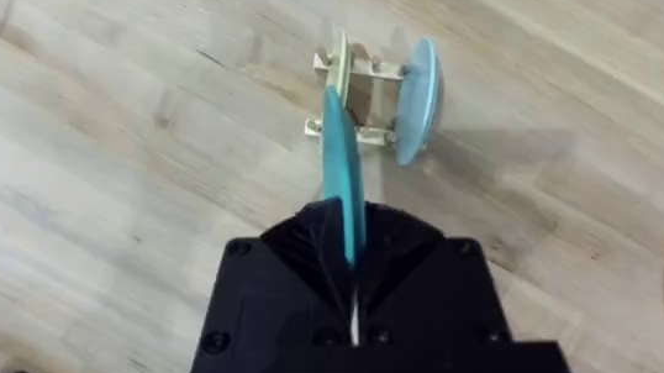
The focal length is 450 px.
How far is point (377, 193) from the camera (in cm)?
48.0
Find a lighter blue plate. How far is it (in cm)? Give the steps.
Position in the image: (416, 106)
Endpoints: (409, 162), (427, 38)
Span in the image = √((427 − 409)² + (162 − 38)²) = 125 px
True span ≈ 10.5 cm
Distance from the camera = focal length × true span / span in the image = 450 × 10.5 / 125 = 37.8 cm
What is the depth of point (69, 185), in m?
0.490
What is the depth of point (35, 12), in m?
0.478
